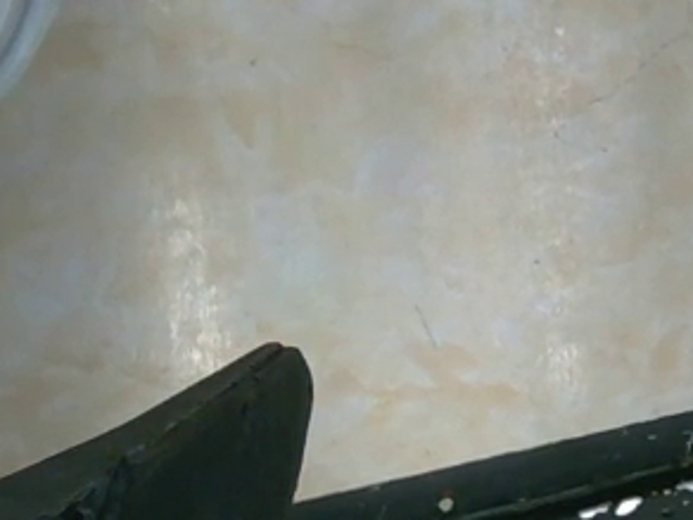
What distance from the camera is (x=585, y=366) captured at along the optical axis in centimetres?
40.9

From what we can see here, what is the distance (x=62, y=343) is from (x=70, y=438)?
3.4cm

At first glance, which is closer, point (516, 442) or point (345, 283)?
point (345, 283)

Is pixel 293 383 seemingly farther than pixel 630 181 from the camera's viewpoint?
No

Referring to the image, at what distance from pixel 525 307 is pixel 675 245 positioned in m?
0.069

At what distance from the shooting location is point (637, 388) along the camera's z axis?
418 mm

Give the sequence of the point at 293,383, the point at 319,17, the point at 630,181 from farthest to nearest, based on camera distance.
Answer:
the point at 630,181 → the point at 319,17 → the point at 293,383

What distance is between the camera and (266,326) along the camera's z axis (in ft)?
1.240

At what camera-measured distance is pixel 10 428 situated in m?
0.369

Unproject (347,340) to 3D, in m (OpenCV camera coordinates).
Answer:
(0.002, 0.029, 0.385)

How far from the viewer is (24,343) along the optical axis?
0.363 m

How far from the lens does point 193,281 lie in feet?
1.210

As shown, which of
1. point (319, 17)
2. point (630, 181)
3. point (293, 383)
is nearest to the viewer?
point (293, 383)

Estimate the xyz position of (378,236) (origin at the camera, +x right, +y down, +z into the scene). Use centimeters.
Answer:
(1.3, -0.9, 37.8)

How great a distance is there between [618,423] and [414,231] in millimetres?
125

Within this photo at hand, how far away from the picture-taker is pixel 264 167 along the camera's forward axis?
36.4 centimetres

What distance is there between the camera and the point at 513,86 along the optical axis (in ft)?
1.226

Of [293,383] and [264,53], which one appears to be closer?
[293,383]

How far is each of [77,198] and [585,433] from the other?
21.2cm

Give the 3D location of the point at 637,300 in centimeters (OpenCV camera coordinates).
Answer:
(11.8, 1.7, 40.7)

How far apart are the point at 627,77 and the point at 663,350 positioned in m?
0.117

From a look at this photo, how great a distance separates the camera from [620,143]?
0.388 m

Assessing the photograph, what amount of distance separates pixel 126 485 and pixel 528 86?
29.9 cm
